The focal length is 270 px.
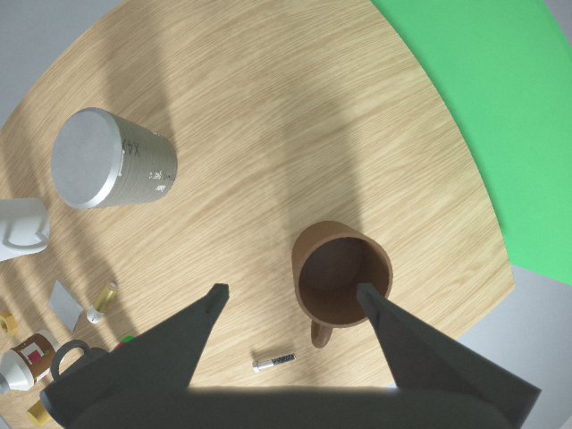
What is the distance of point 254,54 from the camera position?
248 millimetres

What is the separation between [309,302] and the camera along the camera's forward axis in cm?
21.2

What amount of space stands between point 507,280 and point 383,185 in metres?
0.230

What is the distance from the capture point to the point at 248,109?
25.3 cm

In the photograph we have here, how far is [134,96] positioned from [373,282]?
1.019 ft

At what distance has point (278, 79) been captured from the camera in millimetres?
251

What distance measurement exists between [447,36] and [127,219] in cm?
41.9

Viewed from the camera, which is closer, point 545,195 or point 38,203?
point 545,195

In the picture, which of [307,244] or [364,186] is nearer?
[307,244]

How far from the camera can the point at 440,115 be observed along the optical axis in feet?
0.833

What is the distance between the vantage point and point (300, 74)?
250 mm

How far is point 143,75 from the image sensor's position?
248 mm

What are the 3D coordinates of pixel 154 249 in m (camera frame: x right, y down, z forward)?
(-0.141, 0.038, 0.264)

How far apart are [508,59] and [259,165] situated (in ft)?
0.915

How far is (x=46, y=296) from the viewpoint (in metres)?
0.270

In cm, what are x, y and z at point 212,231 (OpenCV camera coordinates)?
(-7.3, 1.7, 26.3)

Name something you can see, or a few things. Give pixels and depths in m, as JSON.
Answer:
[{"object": "battery", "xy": [102, 301], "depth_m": 0.251}, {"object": "can", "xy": [110, 162], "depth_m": 0.148}, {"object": "mug", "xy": [336, 275], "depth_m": 0.263}, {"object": "bolt", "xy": [272, 362], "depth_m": 0.266}, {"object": "bottle", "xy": [28, 361], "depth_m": 0.206}, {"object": "nut", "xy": [10, 323], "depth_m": 0.261}]
